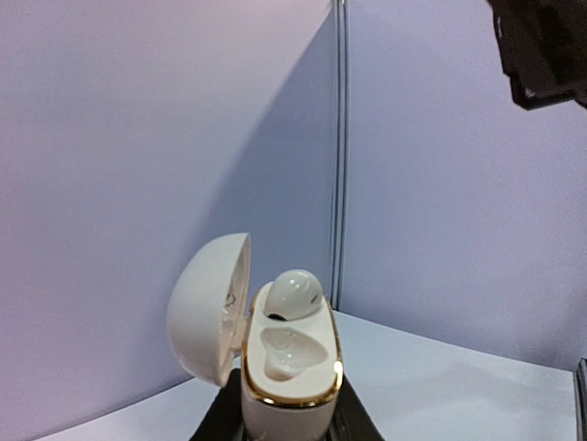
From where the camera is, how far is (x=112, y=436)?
15.54 inches

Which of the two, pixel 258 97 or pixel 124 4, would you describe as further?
pixel 258 97

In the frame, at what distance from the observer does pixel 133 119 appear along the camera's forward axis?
0.45 metres

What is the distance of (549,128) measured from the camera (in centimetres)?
56.7

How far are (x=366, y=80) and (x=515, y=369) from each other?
0.83 m

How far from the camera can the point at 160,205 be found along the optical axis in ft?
1.67

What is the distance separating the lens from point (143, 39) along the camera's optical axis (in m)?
0.43

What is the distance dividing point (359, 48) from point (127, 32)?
65.3 centimetres

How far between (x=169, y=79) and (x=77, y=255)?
0.31 metres

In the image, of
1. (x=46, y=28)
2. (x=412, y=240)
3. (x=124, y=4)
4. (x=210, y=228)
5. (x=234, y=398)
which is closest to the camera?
(x=234, y=398)

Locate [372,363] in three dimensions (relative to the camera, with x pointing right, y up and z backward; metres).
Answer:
(0.173, -0.313, -0.660)

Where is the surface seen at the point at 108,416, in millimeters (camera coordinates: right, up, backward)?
(-314, -338, -435)

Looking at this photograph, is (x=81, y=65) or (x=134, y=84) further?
(x=134, y=84)

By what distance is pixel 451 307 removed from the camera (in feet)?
2.53

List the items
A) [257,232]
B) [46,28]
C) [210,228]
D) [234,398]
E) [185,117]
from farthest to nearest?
[257,232] → [210,228] → [185,117] → [46,28] → [234,398]

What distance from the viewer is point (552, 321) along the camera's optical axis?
0.60 meters

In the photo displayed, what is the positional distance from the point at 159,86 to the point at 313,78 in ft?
1.47

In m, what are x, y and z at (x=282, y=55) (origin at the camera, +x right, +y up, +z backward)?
(-0.024, 0.377, -0.691)

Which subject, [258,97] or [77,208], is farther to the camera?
[258,97]

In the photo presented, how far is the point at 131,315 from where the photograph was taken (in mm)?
484

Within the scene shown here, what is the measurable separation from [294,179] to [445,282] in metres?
0.46

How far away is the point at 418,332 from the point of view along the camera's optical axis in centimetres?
83.6

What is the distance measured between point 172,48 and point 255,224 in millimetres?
387
